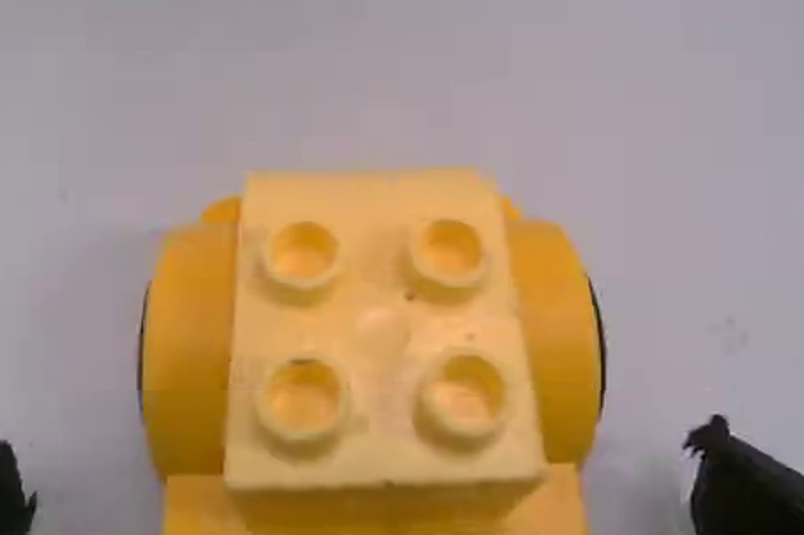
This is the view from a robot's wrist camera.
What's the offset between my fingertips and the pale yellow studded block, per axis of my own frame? 0.2 cm right, 2.4 cm up and 1.3 cm back in the gripper frame.
